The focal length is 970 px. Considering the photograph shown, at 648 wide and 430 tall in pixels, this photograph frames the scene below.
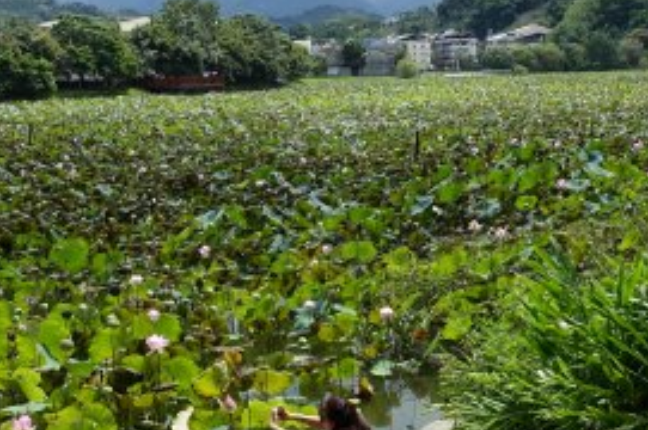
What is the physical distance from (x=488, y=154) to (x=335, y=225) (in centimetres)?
550

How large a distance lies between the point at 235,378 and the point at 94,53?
44.1 metres

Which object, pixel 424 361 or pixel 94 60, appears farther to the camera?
pixel 94 60

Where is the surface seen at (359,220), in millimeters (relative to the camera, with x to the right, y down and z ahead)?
(318, 52, 8824)

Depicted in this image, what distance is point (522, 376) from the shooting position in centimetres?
450

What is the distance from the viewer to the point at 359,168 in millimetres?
12519

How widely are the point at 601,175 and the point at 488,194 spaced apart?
1273 millimetres

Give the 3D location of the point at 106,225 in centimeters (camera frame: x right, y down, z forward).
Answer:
(-203, 10, 898)

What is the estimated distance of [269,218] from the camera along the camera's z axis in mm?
9238

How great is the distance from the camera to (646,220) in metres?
9.02

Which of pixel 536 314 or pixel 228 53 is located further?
pixel 228 53

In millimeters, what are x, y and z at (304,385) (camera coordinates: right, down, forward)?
(-131, 1138, 6526)

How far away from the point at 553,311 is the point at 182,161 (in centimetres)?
926

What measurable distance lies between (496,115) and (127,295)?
1598 cm

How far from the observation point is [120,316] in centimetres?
553

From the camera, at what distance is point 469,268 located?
24.7 feet

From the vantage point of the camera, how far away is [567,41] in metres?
77.5

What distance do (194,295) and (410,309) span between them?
1.59 meters

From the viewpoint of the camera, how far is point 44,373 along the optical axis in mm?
5067

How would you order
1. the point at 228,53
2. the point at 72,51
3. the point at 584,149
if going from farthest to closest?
the point at 228,53 > the point at 72,51 > the point at 584,149

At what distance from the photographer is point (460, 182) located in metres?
10.9

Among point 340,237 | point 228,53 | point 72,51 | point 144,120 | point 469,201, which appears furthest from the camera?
point 228,53

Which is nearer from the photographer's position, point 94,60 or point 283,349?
point 283,349
